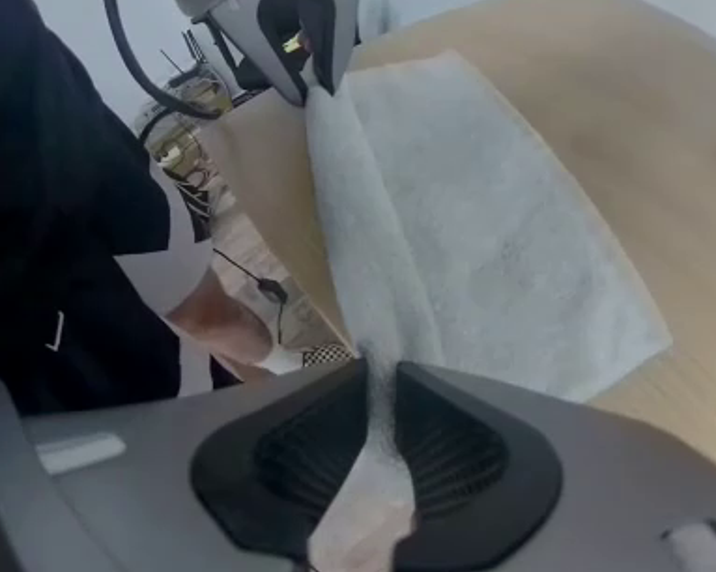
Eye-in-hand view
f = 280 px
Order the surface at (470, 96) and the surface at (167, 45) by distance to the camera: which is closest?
the surface at (470, 96)
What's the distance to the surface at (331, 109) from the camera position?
~17.8 cm
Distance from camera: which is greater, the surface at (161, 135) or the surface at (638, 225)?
the surface at (161, 135)
